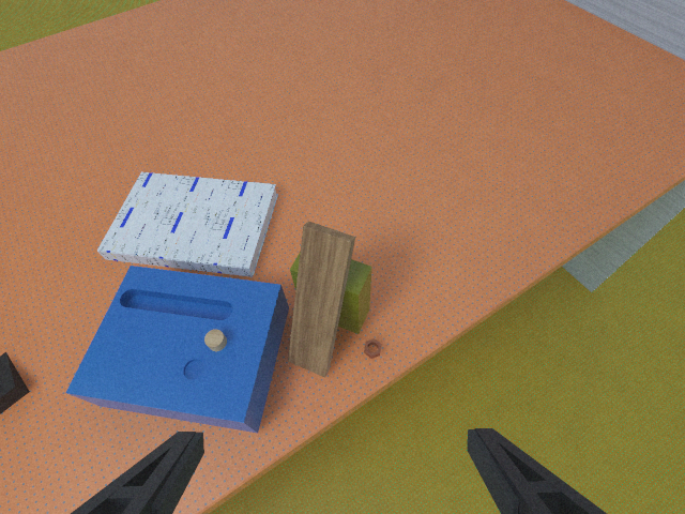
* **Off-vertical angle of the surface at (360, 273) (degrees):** 89 degrees
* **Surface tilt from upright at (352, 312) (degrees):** 0 degrees
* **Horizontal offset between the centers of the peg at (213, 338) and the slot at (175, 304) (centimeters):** 7 cm
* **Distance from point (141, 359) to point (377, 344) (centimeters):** 26 cm
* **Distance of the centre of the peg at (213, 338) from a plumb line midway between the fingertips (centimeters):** 20 cm
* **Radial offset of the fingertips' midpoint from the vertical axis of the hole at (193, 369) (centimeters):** 19 cm
